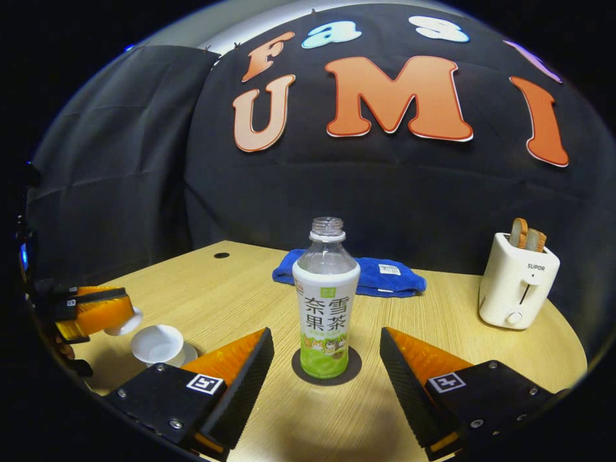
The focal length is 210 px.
Prompt: The bottle at [326, 268] is how far from the dark round coaster at [352, 369]? I need it in cm. Round it. Format: JSON
Response: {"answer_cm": 16}

Prompt: Tell me if the bottle is wider than 10 centimeters. Format: JSON
Response: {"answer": false}

